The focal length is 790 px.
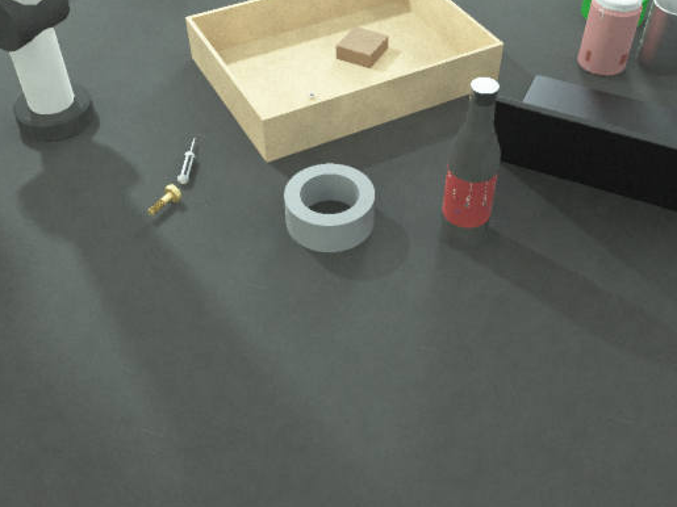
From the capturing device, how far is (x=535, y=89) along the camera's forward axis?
1219 mm

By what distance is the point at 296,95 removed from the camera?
1.230m

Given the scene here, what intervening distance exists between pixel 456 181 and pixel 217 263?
31.3 centimetres

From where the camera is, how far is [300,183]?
102.5cm

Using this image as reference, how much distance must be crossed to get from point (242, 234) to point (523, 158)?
0.396 metres

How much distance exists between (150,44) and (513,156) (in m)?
0.649

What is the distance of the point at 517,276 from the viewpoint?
38.45 inches

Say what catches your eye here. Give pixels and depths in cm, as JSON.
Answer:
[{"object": "jar", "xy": [610, 28], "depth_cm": 119.5}, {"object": "mug", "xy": [675, 32], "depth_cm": 120.5}, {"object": "bottle", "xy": [472, 171], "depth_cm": 91.1}, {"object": "box", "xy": [362, 46], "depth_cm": 127.5}]

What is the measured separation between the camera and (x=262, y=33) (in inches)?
52.45

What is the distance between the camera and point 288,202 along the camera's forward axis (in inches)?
39.36

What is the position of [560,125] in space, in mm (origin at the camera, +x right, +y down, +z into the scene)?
(262, -151, 928)

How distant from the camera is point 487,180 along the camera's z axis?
92.5 cm

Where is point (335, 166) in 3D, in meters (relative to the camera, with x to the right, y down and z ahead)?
(-0.004, -0.116, 1.047)

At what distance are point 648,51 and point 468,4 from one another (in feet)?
1.096

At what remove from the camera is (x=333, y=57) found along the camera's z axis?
4.267 feet
